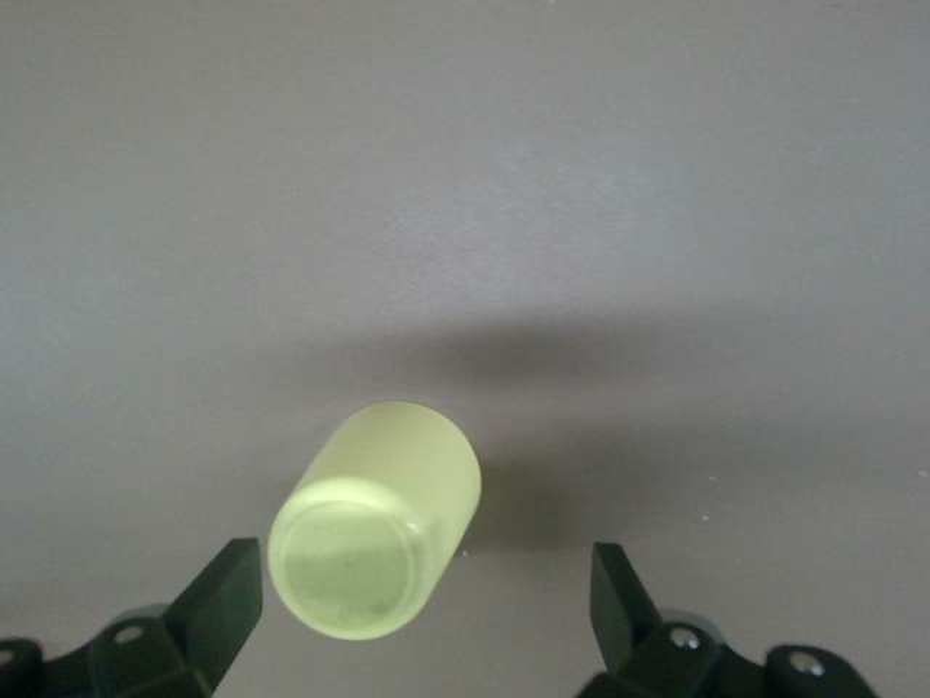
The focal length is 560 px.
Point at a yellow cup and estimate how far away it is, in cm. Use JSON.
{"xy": [375, 538], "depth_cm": 17.7}
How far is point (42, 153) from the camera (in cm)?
25.8
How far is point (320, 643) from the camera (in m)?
0.276
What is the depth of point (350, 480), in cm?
18.3
